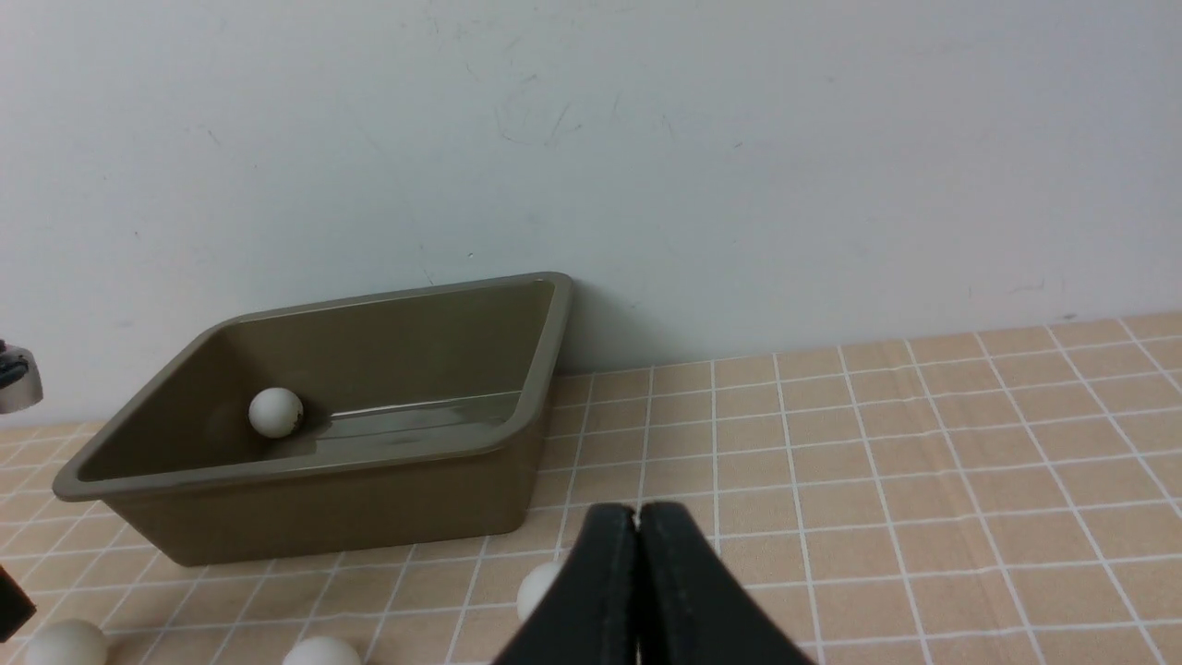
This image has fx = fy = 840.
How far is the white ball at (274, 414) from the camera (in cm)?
64.2
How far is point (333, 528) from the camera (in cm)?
51.8
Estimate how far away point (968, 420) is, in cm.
53.5
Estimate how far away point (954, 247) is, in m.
0.59
